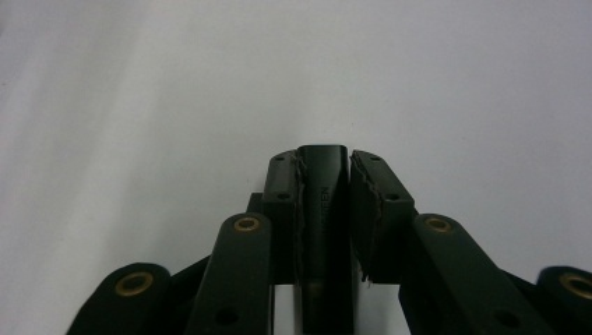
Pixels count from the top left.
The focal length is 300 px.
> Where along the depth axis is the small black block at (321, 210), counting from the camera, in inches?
3.5
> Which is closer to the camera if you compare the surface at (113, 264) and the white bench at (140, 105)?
surface at (113, 264)
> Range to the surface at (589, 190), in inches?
4.4
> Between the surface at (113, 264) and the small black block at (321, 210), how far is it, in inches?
3.0
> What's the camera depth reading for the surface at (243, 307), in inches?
1.9
